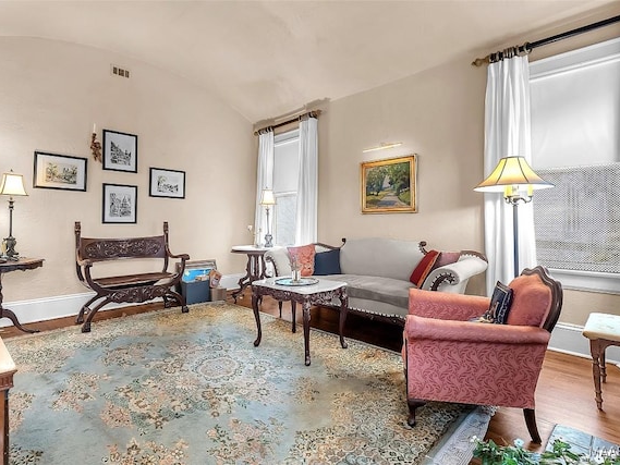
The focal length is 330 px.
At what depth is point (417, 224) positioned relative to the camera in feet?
13.2

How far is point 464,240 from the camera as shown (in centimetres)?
364

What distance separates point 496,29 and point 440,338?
3133 millimetres

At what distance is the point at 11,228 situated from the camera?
3609 mm

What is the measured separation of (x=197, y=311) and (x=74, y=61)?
139 inches

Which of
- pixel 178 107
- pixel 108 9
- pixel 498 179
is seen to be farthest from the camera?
pixel 178 107

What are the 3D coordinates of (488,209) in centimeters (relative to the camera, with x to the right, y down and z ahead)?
(180, -23, 333)

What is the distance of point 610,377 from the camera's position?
247 centimetres

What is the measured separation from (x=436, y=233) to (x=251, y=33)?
3257mm

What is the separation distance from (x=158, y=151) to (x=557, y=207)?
16.4ft

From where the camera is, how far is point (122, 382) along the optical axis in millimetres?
2346

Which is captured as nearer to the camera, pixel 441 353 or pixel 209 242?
pixel 441 353

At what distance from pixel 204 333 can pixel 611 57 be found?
14.5 feet

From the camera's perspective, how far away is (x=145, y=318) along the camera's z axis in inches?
155

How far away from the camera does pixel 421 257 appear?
3.79 m

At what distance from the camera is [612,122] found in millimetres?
2772

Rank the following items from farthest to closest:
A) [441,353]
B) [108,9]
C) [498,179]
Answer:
[108,9], [498,179], [441,353]

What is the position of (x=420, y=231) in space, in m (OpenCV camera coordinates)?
(1.33, -0.01, 4.01)

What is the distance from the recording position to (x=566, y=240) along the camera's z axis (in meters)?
3.02

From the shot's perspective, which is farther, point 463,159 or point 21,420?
point 463,159

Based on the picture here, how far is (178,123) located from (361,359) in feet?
14.4

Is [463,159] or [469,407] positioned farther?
[463,159]

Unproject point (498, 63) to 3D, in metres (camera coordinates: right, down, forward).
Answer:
(1.87, -1.67, 3.28)
